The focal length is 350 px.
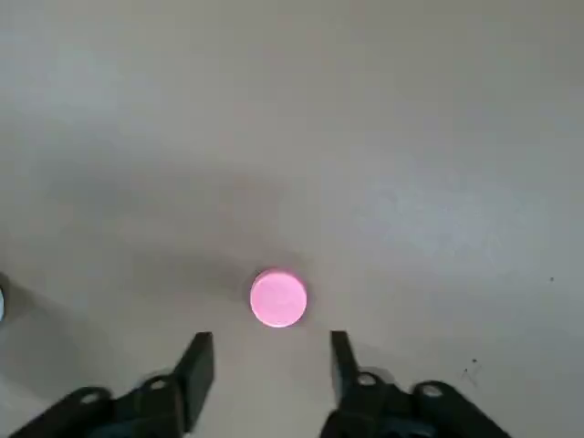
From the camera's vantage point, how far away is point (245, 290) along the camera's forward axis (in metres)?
0.254

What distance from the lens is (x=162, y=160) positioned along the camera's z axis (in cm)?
24.8

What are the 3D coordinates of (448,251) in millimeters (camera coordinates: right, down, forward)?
(111, 22, 252)

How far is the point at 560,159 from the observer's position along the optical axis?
248mm

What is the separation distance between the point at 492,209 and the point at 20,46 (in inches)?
13.74

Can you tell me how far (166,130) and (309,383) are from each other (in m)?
0.209

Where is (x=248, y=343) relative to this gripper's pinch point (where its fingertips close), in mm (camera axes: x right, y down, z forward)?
(-24, 35, 100)

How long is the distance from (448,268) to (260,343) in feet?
0.478

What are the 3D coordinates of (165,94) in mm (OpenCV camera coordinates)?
(-89, -88, 245)

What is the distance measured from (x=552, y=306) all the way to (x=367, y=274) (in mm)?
137

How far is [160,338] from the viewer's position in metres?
0.255

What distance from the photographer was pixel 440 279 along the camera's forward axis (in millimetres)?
253

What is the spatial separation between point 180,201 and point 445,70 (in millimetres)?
207

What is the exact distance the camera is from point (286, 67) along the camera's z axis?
244 millimetres

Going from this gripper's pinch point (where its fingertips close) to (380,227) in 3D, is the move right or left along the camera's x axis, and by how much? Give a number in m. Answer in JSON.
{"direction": "right", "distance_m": 0.071}

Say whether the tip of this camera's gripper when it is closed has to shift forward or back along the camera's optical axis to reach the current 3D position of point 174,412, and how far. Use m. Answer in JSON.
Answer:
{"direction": "back", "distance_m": 0.064}

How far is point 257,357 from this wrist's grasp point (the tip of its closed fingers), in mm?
112

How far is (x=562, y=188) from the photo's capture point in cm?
25.0

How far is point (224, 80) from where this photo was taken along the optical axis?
9.63 inches

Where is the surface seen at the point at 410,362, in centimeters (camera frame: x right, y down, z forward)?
(8.5, 10.4, 25.7)

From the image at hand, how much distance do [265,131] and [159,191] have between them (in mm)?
86

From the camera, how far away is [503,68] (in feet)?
0.802
